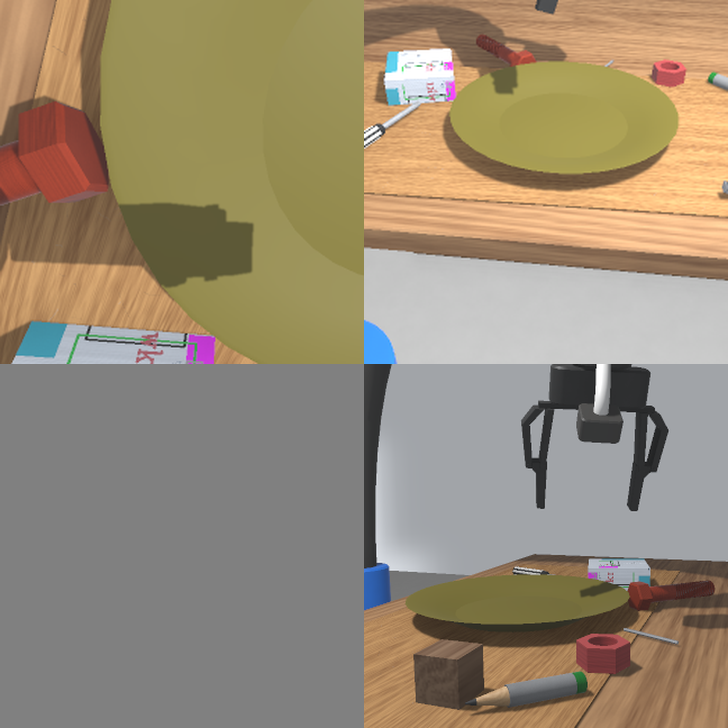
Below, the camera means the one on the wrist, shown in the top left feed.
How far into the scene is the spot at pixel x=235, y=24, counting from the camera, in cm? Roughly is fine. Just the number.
18
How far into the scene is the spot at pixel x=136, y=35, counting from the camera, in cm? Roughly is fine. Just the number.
18
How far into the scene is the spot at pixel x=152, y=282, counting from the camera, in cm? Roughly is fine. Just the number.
25
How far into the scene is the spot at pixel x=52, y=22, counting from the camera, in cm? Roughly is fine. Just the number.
20
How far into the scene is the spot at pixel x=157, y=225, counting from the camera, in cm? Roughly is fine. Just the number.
21
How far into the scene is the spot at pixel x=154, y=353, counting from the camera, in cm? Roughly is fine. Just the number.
24
